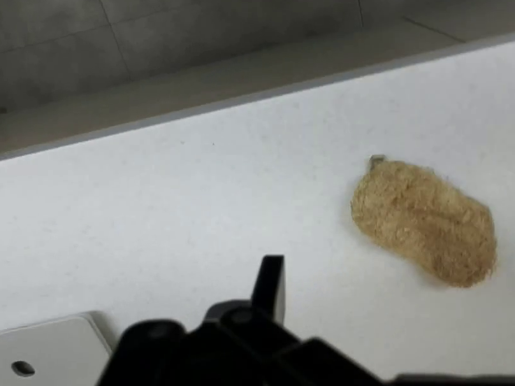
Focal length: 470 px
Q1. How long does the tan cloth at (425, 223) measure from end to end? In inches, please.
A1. 5.1

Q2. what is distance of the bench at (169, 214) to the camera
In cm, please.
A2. 39.0

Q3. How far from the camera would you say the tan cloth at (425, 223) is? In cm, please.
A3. 37.1

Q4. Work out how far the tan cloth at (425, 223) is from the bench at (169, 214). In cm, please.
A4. 21.0

